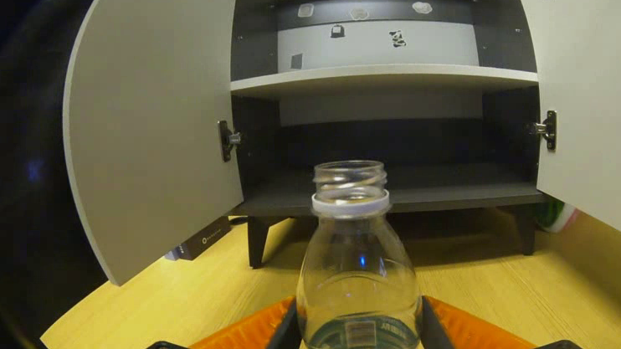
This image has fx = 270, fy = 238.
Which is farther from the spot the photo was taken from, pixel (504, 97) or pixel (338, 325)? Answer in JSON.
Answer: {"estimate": "pixel (504, 97)"}
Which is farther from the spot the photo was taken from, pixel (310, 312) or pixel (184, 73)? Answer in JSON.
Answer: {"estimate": "pixel (184, 73)"}
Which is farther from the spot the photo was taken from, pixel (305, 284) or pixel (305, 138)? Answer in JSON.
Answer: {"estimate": "pixel (305, 138)"}
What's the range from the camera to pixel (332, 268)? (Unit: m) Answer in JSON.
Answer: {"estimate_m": 0.109}
